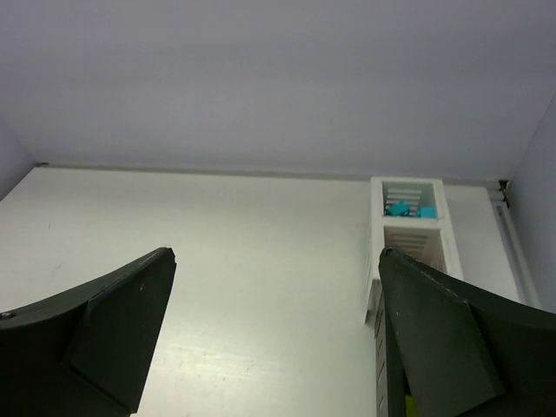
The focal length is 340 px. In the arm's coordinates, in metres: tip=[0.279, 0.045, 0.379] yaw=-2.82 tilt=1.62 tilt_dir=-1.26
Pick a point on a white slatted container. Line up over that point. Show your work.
White slatted container: at (427, 239)
Going straight down, the gripper lands: below the image
Error right in the image ≈ 0.178 m
Error up in the image ≈ 0.207 m
Image right, in the arm's axes = (cos(yaw), sin(yaw)) = (cos(-2.82), sin(-2.82)) = (-0.949, -0.316)
Image up, in the arm's axes = (-sin(yaw), cos(yaw)) = (0.316, -0.949)
Move = error right × image right + error up × image up = 0.178 × (-0.949, -0.316) + 0.207 × (0.316, -0.949) = (-0.104, -0.253) m
Target = tip + move = (0.279, 0.045) + (-0.104, -0.253) = (0.175, -0.208) m
Length of the move = √((-0.104)² + (-0.253)²) = 0.274 m
Lined up to begin with (within 0.02 m)? 0.274 ≥ 0.02, so no
